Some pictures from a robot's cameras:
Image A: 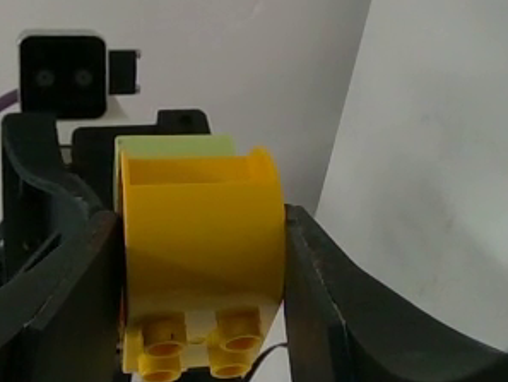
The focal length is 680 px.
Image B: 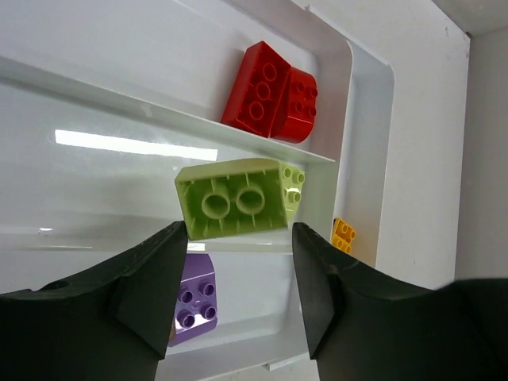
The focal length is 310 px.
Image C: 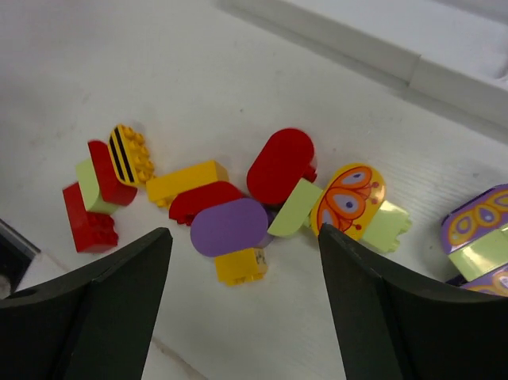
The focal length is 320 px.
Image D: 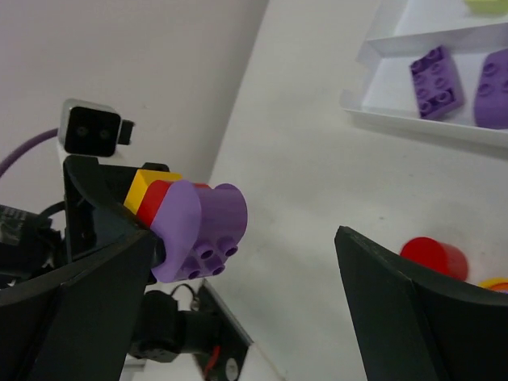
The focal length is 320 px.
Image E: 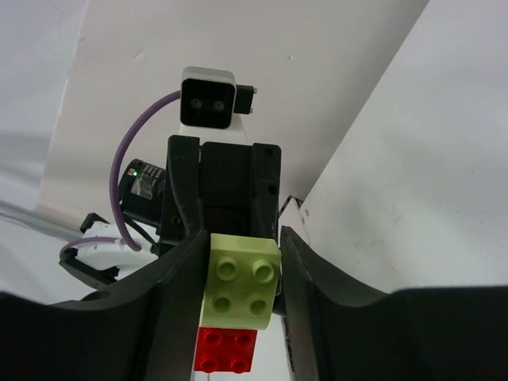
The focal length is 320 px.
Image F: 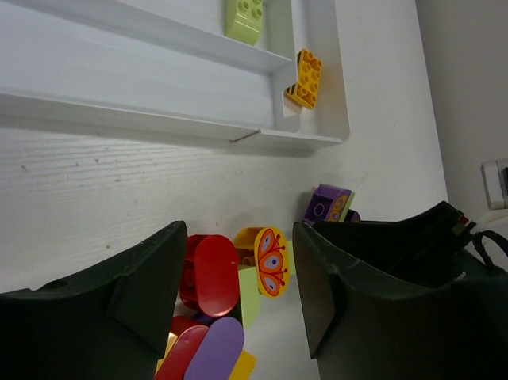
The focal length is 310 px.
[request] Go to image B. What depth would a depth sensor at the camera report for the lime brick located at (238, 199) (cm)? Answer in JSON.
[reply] {"result_cm": 12.8}
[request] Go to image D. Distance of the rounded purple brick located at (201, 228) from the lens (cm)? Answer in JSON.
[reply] {"result_cm": 15.6}
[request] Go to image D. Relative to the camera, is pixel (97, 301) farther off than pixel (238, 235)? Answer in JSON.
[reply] {"result": false}
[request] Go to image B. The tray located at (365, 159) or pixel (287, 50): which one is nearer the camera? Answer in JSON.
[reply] {"result": "pixel (287, 50)"}
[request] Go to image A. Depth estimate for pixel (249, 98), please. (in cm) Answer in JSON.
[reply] {"result_cm": 74.1}
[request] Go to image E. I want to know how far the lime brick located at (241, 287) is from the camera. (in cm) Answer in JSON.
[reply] {"result_cm": 13.5}
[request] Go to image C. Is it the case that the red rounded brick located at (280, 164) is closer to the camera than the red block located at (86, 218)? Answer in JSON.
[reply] {"result": true}
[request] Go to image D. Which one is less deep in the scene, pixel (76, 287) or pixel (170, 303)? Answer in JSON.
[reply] {"result": "pixel (76, 287)"}
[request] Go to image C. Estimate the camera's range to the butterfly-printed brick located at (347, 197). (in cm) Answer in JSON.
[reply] {"result_cm": 22.0}
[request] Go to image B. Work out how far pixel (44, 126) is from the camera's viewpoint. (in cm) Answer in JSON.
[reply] {"result_cm": 16.2}
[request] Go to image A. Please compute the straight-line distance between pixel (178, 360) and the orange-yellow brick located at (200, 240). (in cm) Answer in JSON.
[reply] {"result_cm": 2.9}
